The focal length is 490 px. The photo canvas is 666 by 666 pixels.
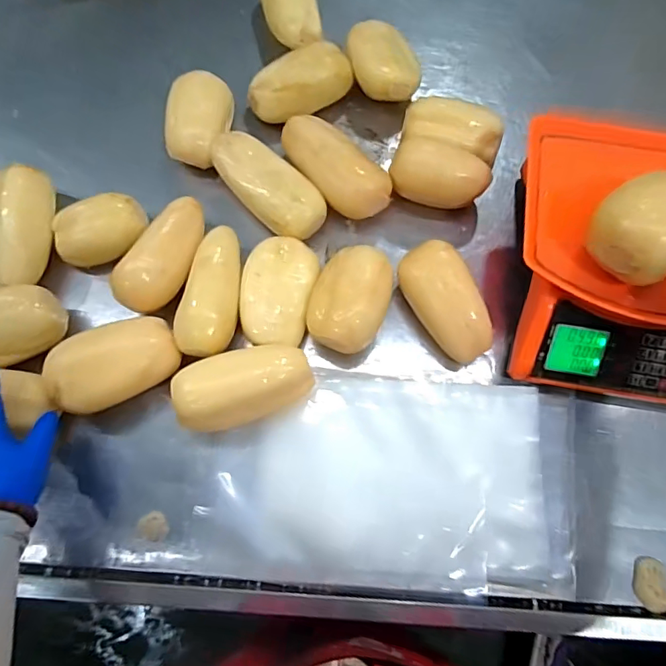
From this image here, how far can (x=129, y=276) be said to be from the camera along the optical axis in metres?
0.543

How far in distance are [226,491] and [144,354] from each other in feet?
0.569

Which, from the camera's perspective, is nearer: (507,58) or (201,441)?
(201,441)

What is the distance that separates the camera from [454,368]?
59.7cm

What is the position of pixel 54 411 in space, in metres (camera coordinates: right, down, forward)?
(-0.297, 0.083, 0.532)

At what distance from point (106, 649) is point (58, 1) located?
132.8 centimetres

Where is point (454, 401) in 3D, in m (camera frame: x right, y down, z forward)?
(0.138, 0.078, 0.554)

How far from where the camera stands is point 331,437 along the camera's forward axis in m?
0.553

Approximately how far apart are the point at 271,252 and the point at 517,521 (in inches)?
15.83

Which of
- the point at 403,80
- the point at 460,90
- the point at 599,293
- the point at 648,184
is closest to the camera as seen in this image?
the point at 648,184

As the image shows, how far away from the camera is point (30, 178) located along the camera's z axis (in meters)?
0.590

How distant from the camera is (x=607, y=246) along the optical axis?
44.1 cm

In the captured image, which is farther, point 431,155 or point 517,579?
point 431,155

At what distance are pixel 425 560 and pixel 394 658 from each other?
0.098 metres

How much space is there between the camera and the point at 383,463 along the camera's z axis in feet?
1.790

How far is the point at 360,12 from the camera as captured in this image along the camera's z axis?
2.374 feet

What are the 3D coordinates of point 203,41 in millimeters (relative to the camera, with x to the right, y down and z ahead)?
(-193, -434, 725)

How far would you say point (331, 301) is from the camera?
53.6 centimetres

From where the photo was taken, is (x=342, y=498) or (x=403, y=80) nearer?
(x=342, y=498)

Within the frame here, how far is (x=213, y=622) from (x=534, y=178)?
123.0 cm

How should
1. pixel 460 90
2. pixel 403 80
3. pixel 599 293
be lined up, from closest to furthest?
1. pixel 599 293
2. pixel 403 80
3. pixel 460 90

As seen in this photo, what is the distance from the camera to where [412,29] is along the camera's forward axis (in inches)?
28.61

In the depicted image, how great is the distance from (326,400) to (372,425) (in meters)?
0.060
